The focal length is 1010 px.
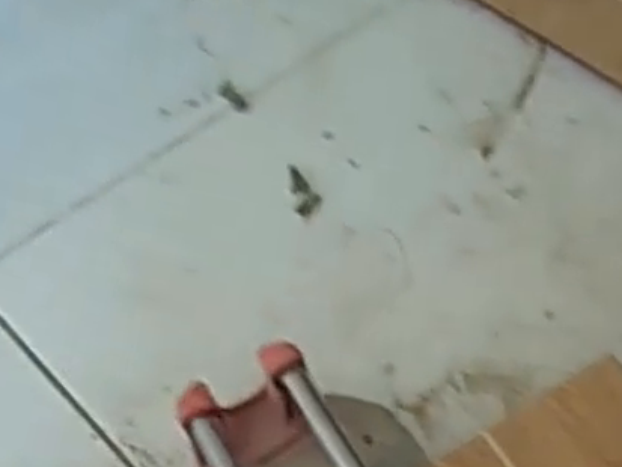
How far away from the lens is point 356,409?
625 millimetres

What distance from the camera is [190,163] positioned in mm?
828

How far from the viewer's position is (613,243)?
0.71 meters

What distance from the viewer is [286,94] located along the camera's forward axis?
86.1cm

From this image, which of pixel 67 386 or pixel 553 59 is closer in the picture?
pixel 67 386

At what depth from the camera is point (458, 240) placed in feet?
2.40

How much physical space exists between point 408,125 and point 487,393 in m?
0.25

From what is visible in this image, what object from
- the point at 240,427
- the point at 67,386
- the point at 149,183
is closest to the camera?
the point at 240,427

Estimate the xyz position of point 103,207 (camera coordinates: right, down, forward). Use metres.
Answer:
(-0.154, -0.020, 0.809)

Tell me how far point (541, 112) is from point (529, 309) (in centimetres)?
19.6

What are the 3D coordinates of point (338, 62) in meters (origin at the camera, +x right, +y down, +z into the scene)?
(0.024, -0.145, 0.866)

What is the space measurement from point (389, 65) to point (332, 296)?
0.23 meters

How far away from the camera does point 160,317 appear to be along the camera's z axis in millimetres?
739

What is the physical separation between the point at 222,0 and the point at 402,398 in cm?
46.7

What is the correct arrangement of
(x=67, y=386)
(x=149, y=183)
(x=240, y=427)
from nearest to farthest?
(x=240, y=427) < (x=67, y=386) < (x=149, y=183)

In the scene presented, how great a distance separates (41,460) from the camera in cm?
68.0

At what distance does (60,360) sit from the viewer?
73.0cm

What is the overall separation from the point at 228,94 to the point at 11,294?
241mm

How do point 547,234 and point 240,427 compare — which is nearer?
point 240,427

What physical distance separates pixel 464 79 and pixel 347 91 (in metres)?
0.10

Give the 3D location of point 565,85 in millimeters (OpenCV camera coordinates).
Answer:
(210, -124, 819)

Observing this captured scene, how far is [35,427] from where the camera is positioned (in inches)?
27.38

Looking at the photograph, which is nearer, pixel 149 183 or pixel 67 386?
pixel 67 386
